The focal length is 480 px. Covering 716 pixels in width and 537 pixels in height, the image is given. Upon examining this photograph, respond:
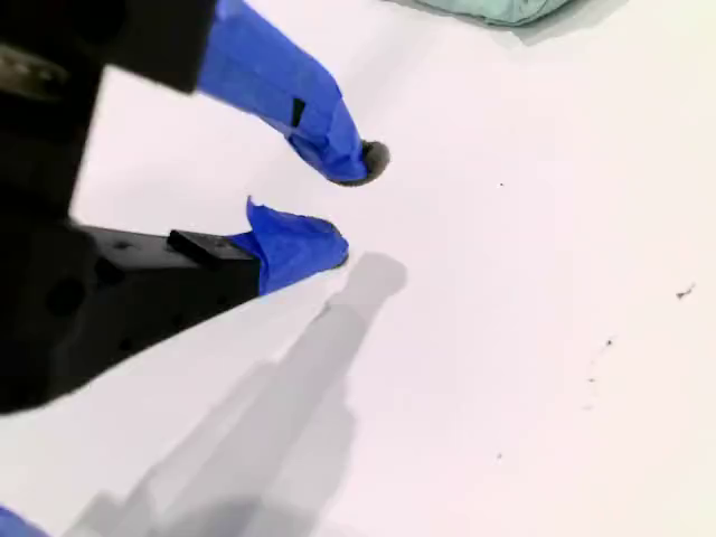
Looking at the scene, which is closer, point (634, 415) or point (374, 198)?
point (634, 415)

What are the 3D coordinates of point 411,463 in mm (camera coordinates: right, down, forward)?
(7, 57, 123)

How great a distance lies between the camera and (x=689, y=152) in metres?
0.152

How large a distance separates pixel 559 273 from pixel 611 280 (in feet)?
0.044

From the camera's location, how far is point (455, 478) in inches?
4.70

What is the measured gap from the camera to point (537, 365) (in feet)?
0.420

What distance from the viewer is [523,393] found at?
0.125m

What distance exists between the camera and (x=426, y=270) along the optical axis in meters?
0.157

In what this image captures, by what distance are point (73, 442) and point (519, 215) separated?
0.170m

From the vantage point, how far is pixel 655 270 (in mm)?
133

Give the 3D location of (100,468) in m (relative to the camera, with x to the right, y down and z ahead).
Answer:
(-0.088, 0.072, 0.155)

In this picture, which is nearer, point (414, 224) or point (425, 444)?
point (425, 444)

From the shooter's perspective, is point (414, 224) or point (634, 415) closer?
point (634, 415)

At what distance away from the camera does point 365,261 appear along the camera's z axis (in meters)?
0.169

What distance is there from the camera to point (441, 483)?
0.393ft

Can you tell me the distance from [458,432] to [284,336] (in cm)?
6.5

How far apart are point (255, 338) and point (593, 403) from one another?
0.103 metres

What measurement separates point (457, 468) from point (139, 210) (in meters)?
0.181

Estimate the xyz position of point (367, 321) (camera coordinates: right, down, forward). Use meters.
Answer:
(-0.005, 0.022, 0.153)

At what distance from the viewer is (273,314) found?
0.165 m

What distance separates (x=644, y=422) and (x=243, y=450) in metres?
0.106
